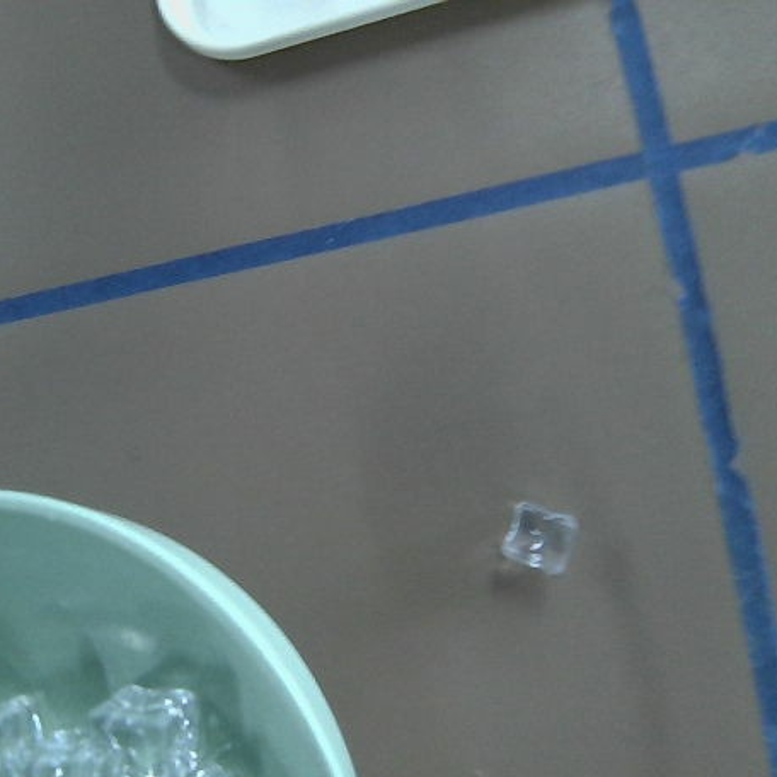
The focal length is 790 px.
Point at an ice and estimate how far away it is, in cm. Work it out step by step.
Position in the image: (541, 541)
Edges: (510, 527), (571, 548)
Size in pixels = sqrt((571 - 510)**2 + (548 - 527)**2) = 65 px
Real size ~ 2.1 cm
Distance from the camera = focal length * real size / size in pixels = 790 * 2.1 / 65 = 25.5 cm
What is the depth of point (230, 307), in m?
0.298
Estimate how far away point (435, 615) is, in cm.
26.8
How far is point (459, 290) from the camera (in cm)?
28.0
